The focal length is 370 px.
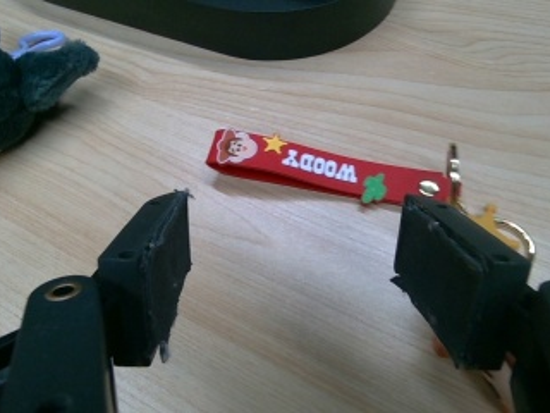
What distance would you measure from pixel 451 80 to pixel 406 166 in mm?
62

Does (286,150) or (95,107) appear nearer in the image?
(286,150)

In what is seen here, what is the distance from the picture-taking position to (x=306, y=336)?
0.14 m

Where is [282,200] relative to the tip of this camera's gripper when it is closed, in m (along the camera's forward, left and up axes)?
(0.054, 0.002, 0.009)

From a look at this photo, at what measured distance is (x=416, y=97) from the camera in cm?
19.2

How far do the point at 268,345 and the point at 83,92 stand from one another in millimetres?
173

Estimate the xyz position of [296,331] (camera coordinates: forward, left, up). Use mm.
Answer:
(139, -8, -46)

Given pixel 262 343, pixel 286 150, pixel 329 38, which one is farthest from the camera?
pixel 329 38

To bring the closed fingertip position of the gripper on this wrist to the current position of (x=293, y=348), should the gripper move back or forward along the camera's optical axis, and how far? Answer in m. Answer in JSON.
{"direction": "forward", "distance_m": 0.024}

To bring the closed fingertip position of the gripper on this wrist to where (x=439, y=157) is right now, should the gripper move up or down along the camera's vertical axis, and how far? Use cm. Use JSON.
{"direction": "up", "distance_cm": 2.9}

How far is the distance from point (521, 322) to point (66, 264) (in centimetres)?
16.1

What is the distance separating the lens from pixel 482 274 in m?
0.07

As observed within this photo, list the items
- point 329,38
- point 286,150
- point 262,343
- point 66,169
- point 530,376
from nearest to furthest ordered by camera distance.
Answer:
point 530,376
point 262,343
point 286,150
point 66,169
point 329,38

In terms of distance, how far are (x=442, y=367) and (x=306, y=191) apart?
8.5 cm

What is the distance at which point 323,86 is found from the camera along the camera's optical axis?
0.653 feet

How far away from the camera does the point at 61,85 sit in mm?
181

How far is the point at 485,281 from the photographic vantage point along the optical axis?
71 millimetres

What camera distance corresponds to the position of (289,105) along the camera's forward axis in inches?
7.62

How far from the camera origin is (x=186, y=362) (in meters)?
0.14

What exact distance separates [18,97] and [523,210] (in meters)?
0.23

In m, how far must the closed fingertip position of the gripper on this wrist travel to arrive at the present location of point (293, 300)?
0.04

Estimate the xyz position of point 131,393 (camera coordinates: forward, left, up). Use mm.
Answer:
(132, 51, -67)

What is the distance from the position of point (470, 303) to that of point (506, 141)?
132mm

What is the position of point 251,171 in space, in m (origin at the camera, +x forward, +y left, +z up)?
(0.173, 0.011, 0.016)

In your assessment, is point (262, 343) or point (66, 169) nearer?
point (262, 343)

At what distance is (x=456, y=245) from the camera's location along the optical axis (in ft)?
0.26

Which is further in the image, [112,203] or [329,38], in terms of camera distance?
[329,38]
